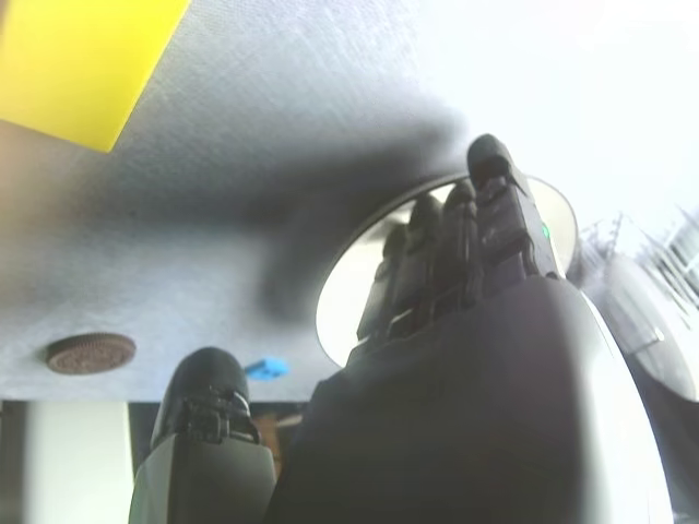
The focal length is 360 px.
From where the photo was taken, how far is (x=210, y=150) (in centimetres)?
13.5

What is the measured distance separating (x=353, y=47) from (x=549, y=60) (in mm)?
94

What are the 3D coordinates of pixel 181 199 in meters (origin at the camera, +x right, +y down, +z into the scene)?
(-0.080, -0.033, 0.149)

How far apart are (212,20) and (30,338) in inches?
7.62

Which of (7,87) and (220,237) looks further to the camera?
(220,237)

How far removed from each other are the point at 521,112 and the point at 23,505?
669mm

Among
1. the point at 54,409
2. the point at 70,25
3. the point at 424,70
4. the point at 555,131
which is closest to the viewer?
the point at 70,25

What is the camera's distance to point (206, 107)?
12.1 cm

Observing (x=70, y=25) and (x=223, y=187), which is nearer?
(x=70, y=25)

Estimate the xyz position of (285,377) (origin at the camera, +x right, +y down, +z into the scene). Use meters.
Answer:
(-0.097, 0.108, 0.396)

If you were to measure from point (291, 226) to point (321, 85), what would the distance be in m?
0.08

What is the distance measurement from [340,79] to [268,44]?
28 millimetres

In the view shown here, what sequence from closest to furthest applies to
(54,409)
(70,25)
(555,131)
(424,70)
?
1. (70,25)
2. (424,70)
3. (555,131)
4. (54,409)

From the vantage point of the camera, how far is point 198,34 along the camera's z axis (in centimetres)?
10.3

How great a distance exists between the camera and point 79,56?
8.0 centimetres

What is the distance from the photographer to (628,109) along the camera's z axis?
205 mm

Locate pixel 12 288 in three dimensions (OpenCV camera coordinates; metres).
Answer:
(-0.160, 0.004, 0.155)

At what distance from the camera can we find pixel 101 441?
0.49 metres

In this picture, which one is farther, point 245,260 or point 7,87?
point 245,260

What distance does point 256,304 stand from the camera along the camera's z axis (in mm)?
242

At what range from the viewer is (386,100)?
0.480ft

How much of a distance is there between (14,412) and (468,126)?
715 millimetres

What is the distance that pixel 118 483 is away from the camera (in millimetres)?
470
